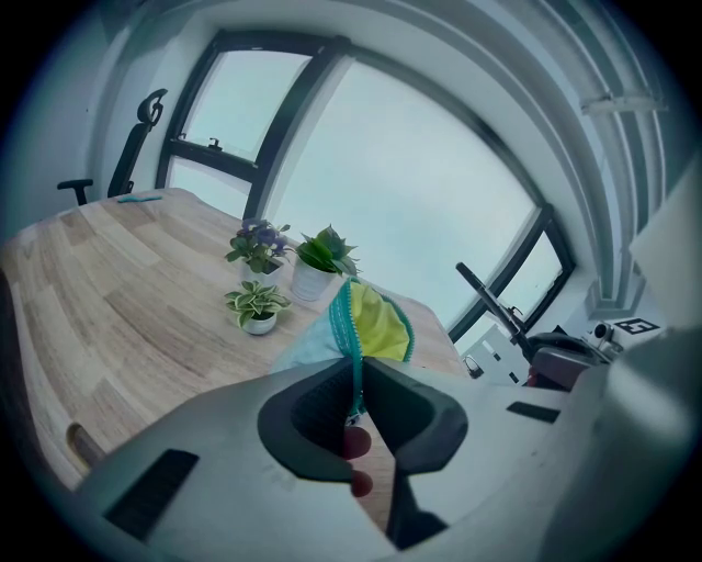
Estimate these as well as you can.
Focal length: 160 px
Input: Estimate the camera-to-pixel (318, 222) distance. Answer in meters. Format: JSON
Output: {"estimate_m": 0.932}
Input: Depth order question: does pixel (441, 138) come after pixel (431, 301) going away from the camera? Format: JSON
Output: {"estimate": false}
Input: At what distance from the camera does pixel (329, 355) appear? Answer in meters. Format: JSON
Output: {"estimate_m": 0.108}
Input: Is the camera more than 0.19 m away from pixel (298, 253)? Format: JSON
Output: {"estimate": true}
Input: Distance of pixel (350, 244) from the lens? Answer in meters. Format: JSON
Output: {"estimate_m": 0.986}
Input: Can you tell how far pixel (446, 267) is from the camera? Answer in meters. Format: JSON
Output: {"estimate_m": 1.041}
